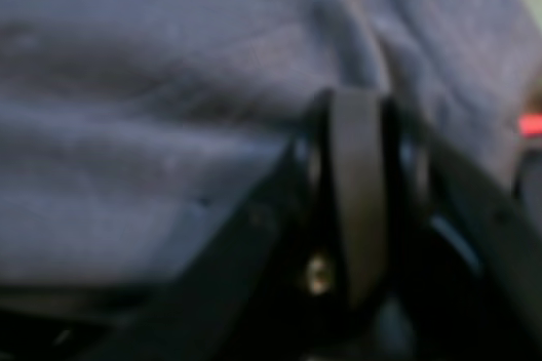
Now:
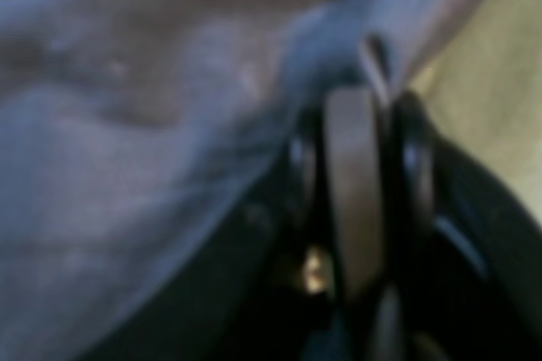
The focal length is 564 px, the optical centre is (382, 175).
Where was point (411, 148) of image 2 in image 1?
on the gripper
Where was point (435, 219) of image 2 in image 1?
on the gripper
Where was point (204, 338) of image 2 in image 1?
on the gripper
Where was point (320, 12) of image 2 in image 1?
out of view
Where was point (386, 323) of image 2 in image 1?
moved
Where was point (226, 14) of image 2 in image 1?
out of view
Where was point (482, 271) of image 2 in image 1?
on the gripper
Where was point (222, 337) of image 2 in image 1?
on the gripper
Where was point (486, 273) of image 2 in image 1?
on the gripper
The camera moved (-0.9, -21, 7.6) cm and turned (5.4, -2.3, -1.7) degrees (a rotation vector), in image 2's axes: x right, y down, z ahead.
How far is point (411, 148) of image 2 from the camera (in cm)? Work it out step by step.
Match in image 1: it moves with the camera, so can't triangulate
Depth ≈ 9.7 cm
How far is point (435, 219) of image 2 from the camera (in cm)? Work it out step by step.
Match in image 1: it moves with the camera, so can't triangulate
Depth ≈ 9.1 cm
